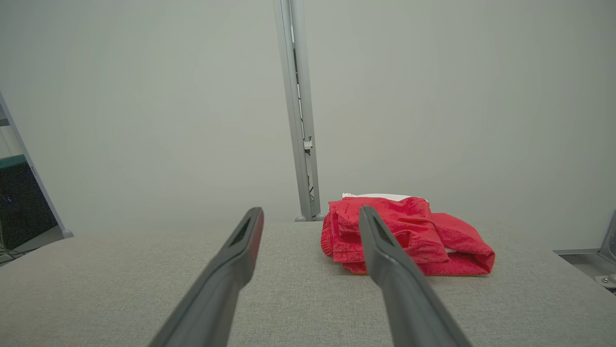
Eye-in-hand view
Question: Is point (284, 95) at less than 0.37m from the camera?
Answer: No

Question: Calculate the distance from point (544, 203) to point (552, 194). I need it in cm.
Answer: Approximately 3.3cm.

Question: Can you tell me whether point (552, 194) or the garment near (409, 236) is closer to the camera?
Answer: Should be the garment near (409, 236).

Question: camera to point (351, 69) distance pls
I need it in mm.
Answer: Looks like 640mm.

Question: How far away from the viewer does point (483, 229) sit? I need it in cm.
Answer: Looks like 41.0cm.

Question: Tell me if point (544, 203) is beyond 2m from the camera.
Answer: No

